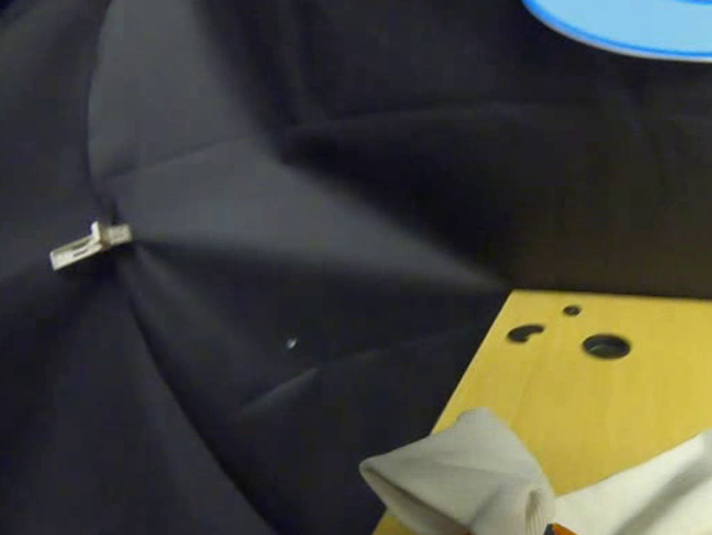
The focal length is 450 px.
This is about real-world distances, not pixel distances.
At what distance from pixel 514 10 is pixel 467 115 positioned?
0.456 ft

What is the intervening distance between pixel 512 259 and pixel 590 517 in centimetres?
37.6

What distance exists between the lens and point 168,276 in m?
0.524

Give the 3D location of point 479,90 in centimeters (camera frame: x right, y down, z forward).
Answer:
(10.9, -21.1, 41.2)

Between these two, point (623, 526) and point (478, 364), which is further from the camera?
point (478, 364)

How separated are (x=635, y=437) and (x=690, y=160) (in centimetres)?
32.1

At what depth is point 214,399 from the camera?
1.800 feet

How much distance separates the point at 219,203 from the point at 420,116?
26.1 cm

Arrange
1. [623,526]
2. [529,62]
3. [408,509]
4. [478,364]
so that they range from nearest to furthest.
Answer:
[408,509] < [623,526] < [529,62] < [478,364]

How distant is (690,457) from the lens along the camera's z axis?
205 millimetres

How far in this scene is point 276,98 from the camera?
51.1 cm

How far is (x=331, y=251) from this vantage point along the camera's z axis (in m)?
0.563

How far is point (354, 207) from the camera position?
551 millimetres

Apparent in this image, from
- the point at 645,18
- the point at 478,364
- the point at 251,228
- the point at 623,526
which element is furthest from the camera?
the point at 251,228

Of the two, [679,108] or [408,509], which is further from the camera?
[679,108]

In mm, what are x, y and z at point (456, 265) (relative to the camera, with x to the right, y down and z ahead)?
(129, -4, 560)

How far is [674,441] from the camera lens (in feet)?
0.836

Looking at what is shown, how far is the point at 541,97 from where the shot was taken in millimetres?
386

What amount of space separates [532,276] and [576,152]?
195 millimetres

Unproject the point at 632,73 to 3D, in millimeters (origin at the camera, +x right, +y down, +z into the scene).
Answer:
(236, -228, 329)

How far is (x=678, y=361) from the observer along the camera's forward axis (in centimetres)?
35.2

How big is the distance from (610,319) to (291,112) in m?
0.492

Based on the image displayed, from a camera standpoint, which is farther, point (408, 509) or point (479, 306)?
point (479, 306)
